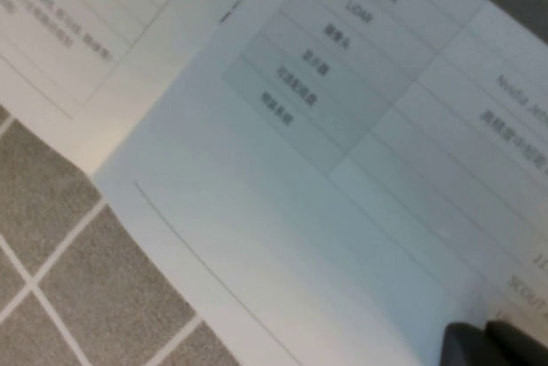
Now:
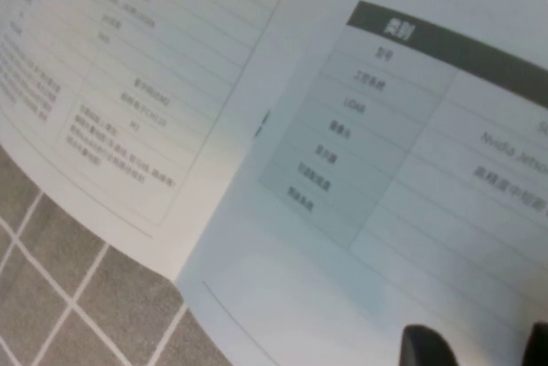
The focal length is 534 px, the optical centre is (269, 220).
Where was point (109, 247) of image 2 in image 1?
[14, 123]
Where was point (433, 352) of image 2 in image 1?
on the gripper
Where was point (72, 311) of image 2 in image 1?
out of view
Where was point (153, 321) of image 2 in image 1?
[57, 218]
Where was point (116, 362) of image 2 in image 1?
[2, 259]
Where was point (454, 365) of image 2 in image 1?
on the gripper
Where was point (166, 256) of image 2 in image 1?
[85, 144]
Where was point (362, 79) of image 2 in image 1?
out of view
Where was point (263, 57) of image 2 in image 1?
out of view
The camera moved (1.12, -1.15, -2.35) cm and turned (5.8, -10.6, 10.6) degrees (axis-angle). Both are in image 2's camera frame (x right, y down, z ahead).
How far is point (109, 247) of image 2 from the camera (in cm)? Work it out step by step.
In image 1: (14, 123)
Lens distortion: small
Without the rotation = (14, 123) rotated by (-5.8, 10.6, -10.6) degrees = (120, 218)
Shift in y = 218 - 247 = -29 px
Pixels from centre = 218 - 220 = -2 px
Depth = (focal length * move down - pixels from centre * move ahead) / shift = (534 * (-1.15) - (-2) * (-2.35)) / (-29) = (-614.1 - 4.7) / (-29) = -618.8 / (-29) = 21.3 cm
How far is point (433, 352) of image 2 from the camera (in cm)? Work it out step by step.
In image 1: it moves with the camera, so can't triangulate
Depth ≈ 9.9 cm
